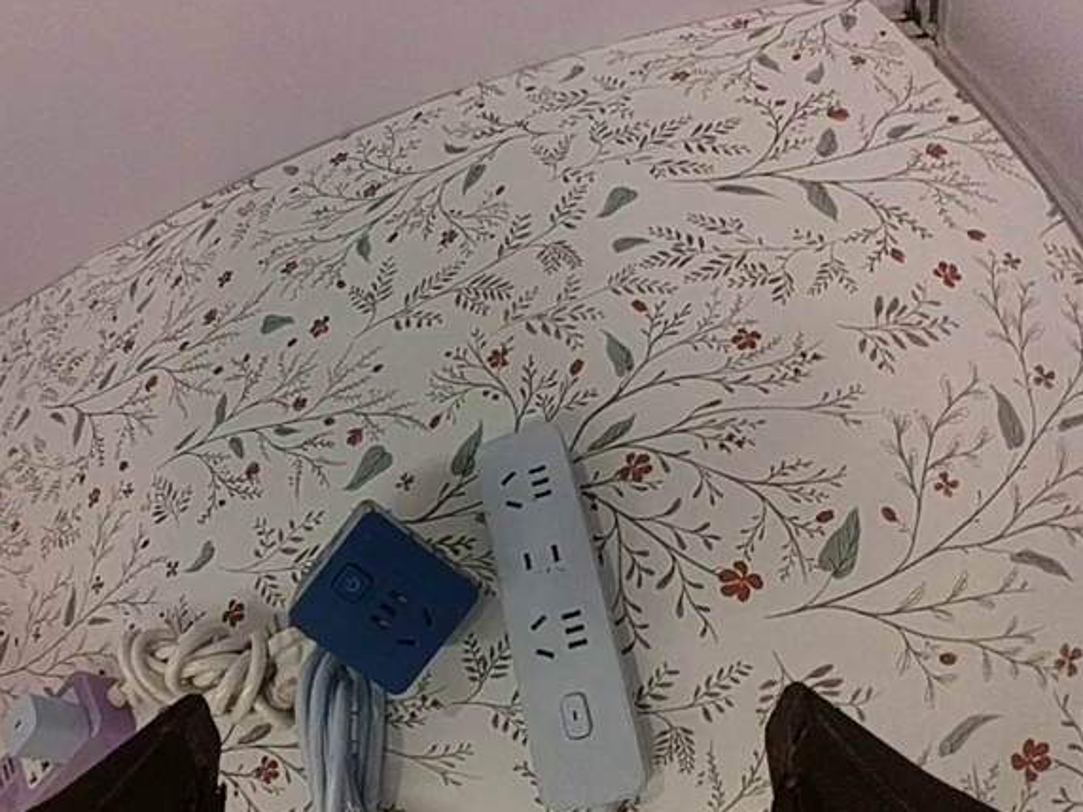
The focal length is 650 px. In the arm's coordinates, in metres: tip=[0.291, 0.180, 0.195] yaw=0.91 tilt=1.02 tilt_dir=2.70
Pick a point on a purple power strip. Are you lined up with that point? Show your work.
Purple power strip: at (17, 784)
Spot straight below the gripper: (632, 743)
Offset right in the image ≈ -0.401 m
Offset up in the image ≈ -0.060 m
Image right, in the arm's axes = (cos(yaw), sin(yaw)) = (cos(0.91), sin(0.91)) = (0.614, 0.790)
Image up, in the arm's axes = (-sin(yaw), cos(yaw)) = (-0.790, 0.614)
Move = offset right × image right + offset up × image up = -0.401 × (0.614, 0.790) + (-0.060) × (-0.790, 0.614) = (-0.199, -0.354) m
New position = tip + move = (0.291, 0.180) + (-0.199, -0.354) = (0.092, -0.174) m
Length of the move = √((-0.199)² + (-0.354)²) = 0.406 m
Lined up (within 0.02 m)? 0.406 ≥ 0.02, so no
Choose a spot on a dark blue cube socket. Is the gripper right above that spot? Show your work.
Dark blue cube socket: at (379, 600)
Spot straight below the gripper: (632, 743)
Offset right in the image ≈ -0.091 m
Offset up in the image ≈ 0.060 m
Image right, in the arm's axes = (cos(yaw), sin(yaw)) = (cos(0.91), sin(0.91)) = (0.614, 0.790)
Image up, in the arm's axes = (-sin(yaw), cos(yaw)) = (-0.790, 0.614)
Move = offset right × image right + offset up × image up = -0.091 × (0.614, 0.790) + 0.060 × (-0.790, 0.614) = (-0.103, -0.035) m
New position = tip + move = (0.291, 0.180) + (-0.103, -0.035) = (0.188, 0.145) m
Length of the move = √((-0.103)² + (-0.035)²) = 0.109 m
Lined up (within 0.02 m)? 0.109 ≥ 0.02, so no
